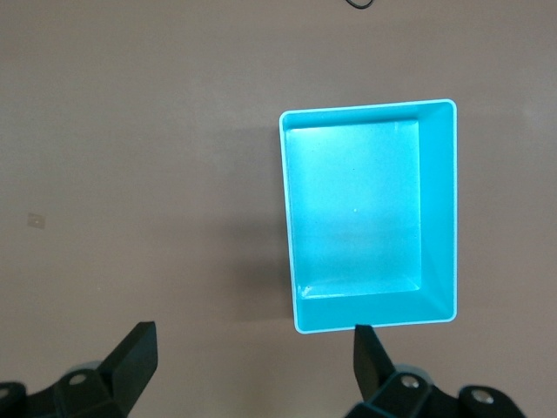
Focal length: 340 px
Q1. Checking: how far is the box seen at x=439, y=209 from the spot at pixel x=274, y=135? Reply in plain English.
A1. The direct distance between the box seen at x=439, y=209 and the spot at pixel x=274, y=135 works out to 283 mm.

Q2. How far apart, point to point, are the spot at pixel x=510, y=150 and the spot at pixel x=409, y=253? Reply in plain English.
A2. Measured point to point, the spot at pixel x=510, y=150 and the spot at pixel x=409, y=253 are 241 mm apart.

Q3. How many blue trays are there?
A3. There is one blue tray.

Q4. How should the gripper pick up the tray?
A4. Grip one of its side walls gently at the rim and keep it level while lifting.

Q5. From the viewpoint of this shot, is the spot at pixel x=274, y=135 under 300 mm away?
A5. no

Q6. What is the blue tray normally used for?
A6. It is normally used for holding or carrying small items.

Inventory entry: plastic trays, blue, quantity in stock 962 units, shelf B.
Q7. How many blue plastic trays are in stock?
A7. There are 962 units in stock.

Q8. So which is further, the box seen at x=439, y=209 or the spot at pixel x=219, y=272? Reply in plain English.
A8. Given the box seen at x=439, y=209 and the spot at pixel x=219, y=272, the farther one from the lens is the spot at pixel x=219, y=272.

